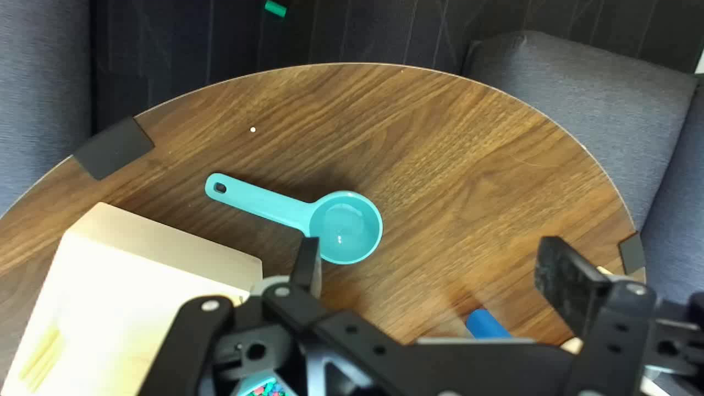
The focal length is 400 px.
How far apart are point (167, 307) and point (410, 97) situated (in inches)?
10.56

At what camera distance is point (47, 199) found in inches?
11.77

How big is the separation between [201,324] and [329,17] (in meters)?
1.089

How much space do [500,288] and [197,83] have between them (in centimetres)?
94.4

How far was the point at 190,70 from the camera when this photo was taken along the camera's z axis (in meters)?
1.043

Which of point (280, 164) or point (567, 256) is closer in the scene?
point (567, 256)

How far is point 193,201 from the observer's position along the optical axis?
32.1 centimetres

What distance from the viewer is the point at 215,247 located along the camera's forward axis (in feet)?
1.079

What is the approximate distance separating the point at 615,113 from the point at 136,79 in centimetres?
117.5

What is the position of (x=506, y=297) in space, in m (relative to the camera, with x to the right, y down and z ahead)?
(0.158, 0.101, 0.421)

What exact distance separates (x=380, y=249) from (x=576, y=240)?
0.207 meters

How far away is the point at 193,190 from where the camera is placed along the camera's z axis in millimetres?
318

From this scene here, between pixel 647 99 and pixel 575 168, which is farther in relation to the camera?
pixel 647 99

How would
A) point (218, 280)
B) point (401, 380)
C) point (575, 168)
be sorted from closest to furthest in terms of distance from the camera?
1. point (401, 380)
2. point (218, 280)
3. point (575, 168)

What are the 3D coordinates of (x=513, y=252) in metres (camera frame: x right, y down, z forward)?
(0.159, 0.052, 0.403)

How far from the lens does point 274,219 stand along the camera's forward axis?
1.046 ft

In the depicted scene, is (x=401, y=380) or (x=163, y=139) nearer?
(x=401, y=380)

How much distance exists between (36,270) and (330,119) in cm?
25.7

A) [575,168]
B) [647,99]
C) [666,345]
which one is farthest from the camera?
[647,99]

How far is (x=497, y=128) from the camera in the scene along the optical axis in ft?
1.153

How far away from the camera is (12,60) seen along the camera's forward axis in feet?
2.877

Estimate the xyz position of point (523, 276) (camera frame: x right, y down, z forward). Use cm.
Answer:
(17.4, 7.8, 41.6)

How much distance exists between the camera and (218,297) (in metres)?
0.111
